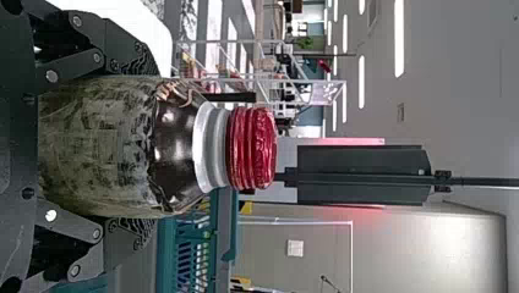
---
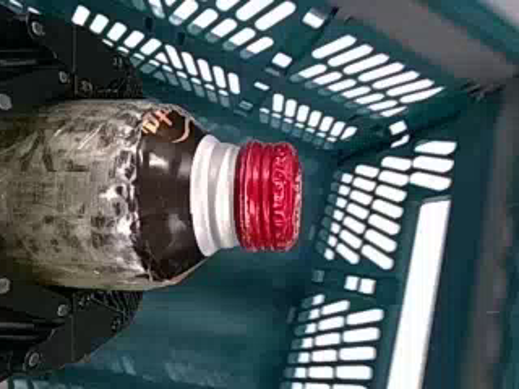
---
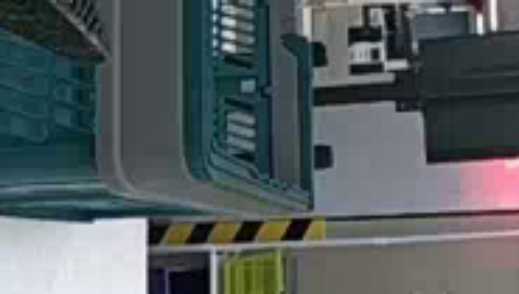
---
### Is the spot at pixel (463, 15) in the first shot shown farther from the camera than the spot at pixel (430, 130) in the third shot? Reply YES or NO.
YES.

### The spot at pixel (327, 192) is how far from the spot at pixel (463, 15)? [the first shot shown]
Around 2.68 meters.

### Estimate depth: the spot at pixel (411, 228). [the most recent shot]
Around 2.23 meters.

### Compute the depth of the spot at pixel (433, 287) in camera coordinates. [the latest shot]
Around 2.16 meters.

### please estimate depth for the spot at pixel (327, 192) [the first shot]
Around 1.51 meters.

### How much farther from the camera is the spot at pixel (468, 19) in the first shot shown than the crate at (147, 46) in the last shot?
2.34 meters.

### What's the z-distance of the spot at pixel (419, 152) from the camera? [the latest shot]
Around 2.35 meters.

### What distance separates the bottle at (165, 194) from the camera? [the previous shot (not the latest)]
Around 0.12 meters.

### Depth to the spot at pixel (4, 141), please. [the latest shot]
Around 0.35 meters.

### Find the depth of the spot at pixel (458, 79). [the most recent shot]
Around 1.50 meters.

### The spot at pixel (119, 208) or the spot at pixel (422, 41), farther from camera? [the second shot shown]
The spot at pixel (422, 41).

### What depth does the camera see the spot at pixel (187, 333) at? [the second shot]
Around 0.36 meters.

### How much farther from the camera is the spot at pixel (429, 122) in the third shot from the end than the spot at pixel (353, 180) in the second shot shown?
2.79 meters.

